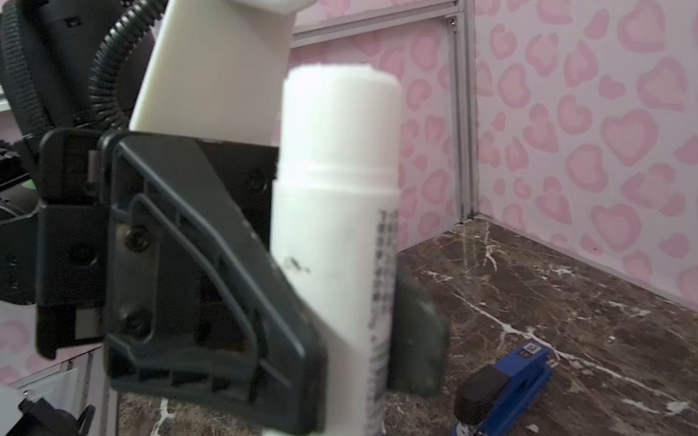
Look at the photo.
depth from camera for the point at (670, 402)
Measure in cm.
44.8
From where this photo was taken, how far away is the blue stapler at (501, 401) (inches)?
17.1
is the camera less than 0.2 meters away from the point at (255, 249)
yes
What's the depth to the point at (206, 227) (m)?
0.080
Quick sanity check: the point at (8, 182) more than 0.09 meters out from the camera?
yes
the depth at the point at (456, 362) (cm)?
52.6
